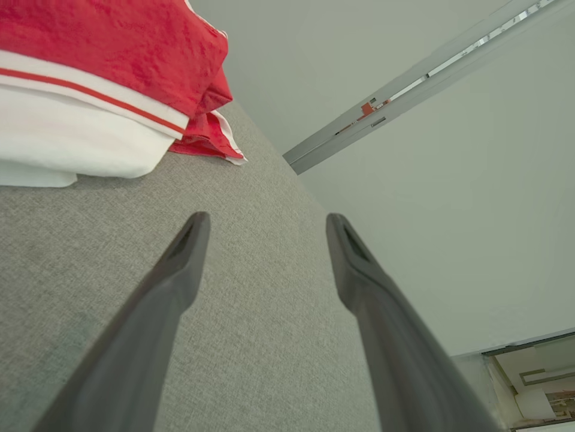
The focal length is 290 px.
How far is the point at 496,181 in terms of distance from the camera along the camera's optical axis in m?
0.736

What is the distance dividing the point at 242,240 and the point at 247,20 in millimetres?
554

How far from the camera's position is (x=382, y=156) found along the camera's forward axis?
73.4cm

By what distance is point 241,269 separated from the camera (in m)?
0.235

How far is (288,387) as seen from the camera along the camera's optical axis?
0.223 meters

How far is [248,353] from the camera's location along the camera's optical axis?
205 mm

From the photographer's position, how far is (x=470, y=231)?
2.712 feet

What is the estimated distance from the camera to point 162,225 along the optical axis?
19.0 cm

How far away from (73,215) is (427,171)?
760 millimetres

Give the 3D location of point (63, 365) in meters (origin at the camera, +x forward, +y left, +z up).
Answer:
(0.120, 0.100, -0.067)

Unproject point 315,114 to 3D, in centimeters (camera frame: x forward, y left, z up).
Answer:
(69.3, -6.7, 24.0)

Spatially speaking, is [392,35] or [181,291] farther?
[392,35]

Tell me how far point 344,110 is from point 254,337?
0.592m

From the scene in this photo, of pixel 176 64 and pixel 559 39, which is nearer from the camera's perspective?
pixel 176 64

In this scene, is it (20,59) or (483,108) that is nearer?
(20,59)

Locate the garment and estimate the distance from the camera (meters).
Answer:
(25, 78), 0.131 meters

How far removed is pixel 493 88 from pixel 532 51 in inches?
3.44

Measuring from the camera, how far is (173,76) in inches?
7.15
